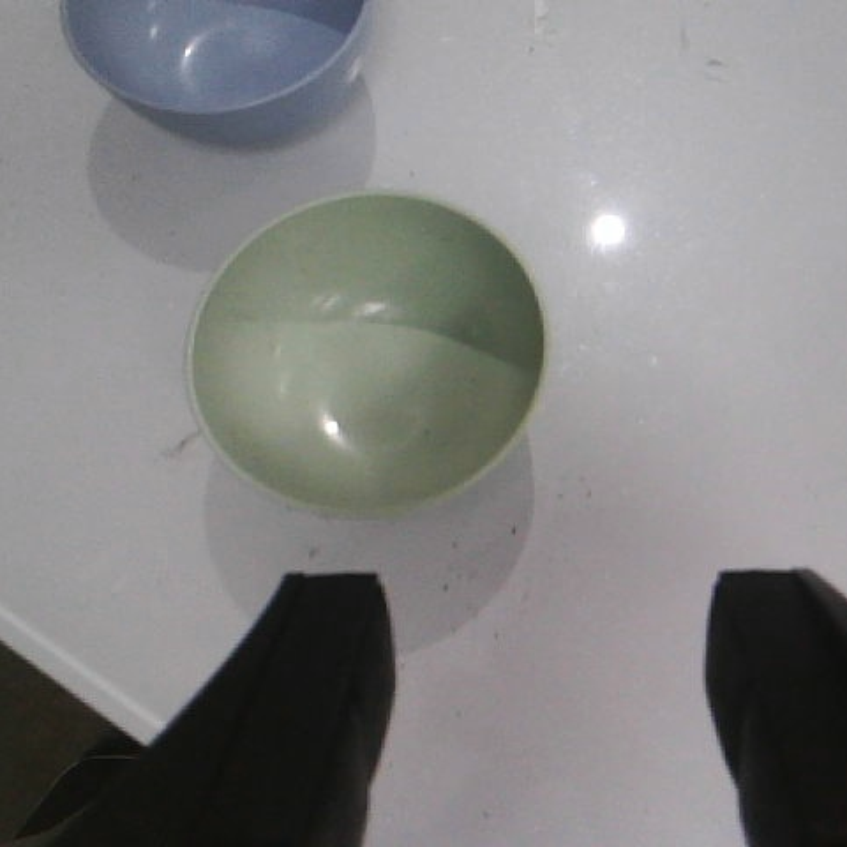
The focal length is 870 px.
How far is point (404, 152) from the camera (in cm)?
41.9
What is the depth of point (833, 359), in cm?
38.4
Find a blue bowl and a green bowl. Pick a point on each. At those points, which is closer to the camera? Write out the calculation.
Blue bowl: pixel (230, 71), depth: about 43.5 cm
Green bowl: pixel (364, 360), depth: about 37.9 cm
Comparison: 37.9 < 43.5
Answer: green bowl
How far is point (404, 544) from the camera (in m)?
0.354
